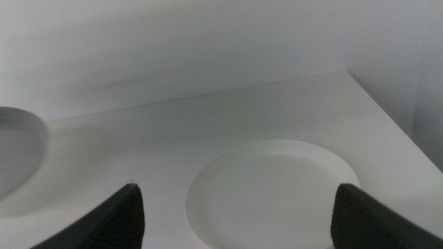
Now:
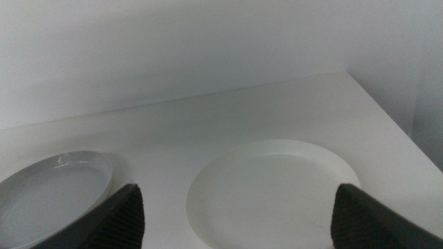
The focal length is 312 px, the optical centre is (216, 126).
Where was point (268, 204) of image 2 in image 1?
[267, 204]
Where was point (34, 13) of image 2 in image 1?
[33, 12]
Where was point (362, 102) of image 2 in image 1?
[362, 102]
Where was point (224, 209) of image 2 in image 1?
[224, 209]
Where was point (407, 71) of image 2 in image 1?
[407, 71]
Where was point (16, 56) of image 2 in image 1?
[15, 55]
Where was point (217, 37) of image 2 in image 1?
[216, 36]
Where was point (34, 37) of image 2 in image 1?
[33, 36]
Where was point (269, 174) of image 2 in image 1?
[269, 174]
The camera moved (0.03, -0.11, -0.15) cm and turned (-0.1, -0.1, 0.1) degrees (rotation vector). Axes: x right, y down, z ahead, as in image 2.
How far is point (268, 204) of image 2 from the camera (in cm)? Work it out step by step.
Same point in image 1: (267, 204)
Lens distortion: small
With the camera's turn undone = (267, 204) rotated by (0.1, 0.1, -0.1) degrees = (268, 203)
Parallax in y = 203 - 204 = -1 px, too small to triangulate
Estimated depth ≈ 33.8 cm
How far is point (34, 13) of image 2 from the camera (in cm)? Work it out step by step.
Same point in image 1: (33, 12)
Lens distortion: small
With the camera's turn undone = (33, 12) rotated by (0.1, 0.1, -0.1) degrees = (33, 12)
Parallax in x = 33 - 34 = -1 px, too small to triangulate
Estimated depth ≈ 56.5 cm
